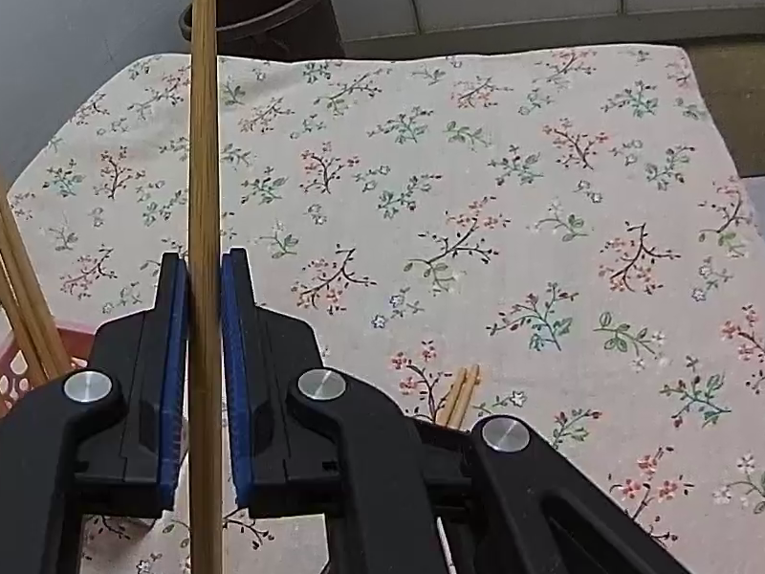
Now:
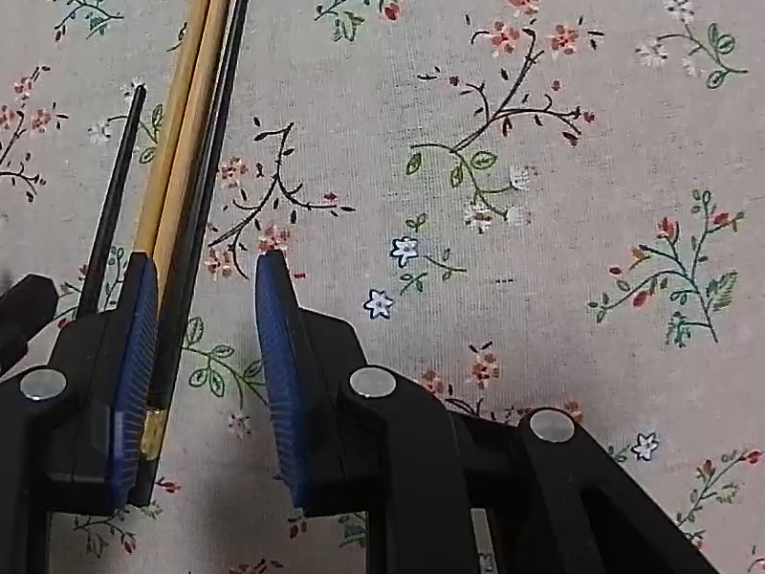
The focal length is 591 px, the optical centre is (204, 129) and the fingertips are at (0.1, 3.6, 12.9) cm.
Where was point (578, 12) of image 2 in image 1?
[680, 472]
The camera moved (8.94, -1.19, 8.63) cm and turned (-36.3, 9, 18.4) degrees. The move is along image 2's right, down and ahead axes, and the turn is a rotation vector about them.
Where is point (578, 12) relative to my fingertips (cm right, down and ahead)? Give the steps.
Match in image 1: (680, 472)
Lens distortion: too large to triangulate
Depth by eye ≈ 16.0 cm
Right of the camera ≈ 12.0 cm
Down from the camera ≈ -3.7 cm
From the fingertips = (right, down, depth) - fingertips = (12.0, -3.7, 16.0) - (0.1, 3.6, 12.9) = (11.9, -7.3, 3.1) cm
Between the fingers? no
